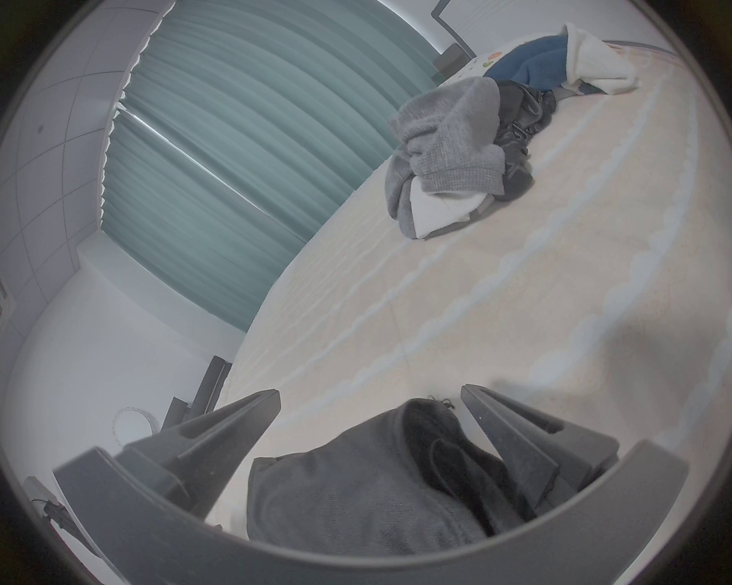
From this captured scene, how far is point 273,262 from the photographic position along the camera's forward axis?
1706 mm

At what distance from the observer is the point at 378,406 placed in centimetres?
15.3

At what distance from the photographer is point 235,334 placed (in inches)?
87.77

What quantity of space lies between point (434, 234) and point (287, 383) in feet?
1.054

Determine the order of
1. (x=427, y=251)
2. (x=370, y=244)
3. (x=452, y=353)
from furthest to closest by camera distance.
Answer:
(x=370, y=244) → (x=427, y=251) → (x=452, y=353)

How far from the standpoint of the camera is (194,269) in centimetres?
169.7

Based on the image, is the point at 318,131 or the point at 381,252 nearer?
the point at 381,252

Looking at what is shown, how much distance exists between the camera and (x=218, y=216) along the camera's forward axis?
138.2cm

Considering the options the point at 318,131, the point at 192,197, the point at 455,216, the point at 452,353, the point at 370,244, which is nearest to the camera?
the point at 452,353

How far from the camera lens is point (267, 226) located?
148.3cm

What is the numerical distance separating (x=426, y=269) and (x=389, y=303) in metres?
0.055

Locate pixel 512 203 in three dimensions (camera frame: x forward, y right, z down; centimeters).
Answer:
(15.7, 14.4, -8.7)

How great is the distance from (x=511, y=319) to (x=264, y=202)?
66.31 inches

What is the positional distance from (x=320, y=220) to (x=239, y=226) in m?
0.720

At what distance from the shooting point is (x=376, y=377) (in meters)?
0.173

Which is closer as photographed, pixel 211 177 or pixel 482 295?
pixel 482 295

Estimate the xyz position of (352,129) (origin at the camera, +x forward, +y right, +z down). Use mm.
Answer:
(1066, -86, -1067)

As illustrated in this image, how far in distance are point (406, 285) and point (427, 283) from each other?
0.093ft

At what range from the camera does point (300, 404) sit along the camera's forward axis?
241 millimetres

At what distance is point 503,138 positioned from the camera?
0.576ft

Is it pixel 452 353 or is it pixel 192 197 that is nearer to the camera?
pixel 452 353

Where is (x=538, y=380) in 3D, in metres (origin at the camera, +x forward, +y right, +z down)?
(0.081, 0.094, 0.047)

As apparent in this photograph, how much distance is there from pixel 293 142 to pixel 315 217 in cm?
57.8
